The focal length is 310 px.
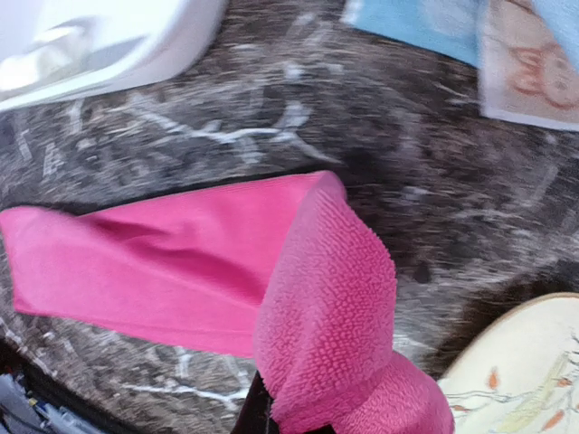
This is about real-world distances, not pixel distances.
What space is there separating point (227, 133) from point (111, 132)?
0.126 m

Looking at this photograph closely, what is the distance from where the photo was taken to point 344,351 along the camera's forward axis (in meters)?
0.076

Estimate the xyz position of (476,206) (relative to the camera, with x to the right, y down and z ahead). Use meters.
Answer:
(0.133, -0.008, 0.183)

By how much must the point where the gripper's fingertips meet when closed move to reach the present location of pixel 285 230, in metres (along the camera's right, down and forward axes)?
(0.003, -0.043, 0.120)

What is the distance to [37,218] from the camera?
0.944 ft

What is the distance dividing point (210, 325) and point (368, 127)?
19.5 cm

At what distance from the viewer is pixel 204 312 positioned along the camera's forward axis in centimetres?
23.8

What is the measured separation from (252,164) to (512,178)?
18.8 centimetres

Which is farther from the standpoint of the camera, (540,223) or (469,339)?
(469,339)

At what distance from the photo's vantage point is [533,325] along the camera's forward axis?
16.2 cm

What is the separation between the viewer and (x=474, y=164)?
0.181 m

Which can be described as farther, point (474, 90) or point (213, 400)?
point (213, 400)

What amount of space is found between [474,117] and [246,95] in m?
0.165

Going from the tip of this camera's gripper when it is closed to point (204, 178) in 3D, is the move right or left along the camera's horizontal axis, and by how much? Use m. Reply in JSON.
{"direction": "left", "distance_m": 0.059}

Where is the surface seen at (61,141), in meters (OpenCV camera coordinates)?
(-0.244, -0.085, 0.279)

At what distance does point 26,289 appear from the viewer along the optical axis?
317mm

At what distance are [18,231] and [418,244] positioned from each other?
1.476 feet

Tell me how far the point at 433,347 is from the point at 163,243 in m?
0.229

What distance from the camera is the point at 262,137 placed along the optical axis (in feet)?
0.717

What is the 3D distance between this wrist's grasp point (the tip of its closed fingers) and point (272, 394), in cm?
2.3

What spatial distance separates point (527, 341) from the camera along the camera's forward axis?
165 mm

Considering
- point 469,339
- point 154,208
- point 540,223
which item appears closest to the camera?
point 540,223

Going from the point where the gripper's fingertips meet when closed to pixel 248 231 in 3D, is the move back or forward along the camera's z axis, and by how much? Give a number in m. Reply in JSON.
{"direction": "forward", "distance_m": 0.129}

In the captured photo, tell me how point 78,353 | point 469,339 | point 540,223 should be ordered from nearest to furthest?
point 540,223
point 469,339
point 78,353

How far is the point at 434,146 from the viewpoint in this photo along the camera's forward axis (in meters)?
0.187

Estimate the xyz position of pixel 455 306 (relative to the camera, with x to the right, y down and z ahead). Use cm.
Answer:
(12.5, 6.3, 19.2)

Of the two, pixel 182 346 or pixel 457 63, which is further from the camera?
pixel 182 346
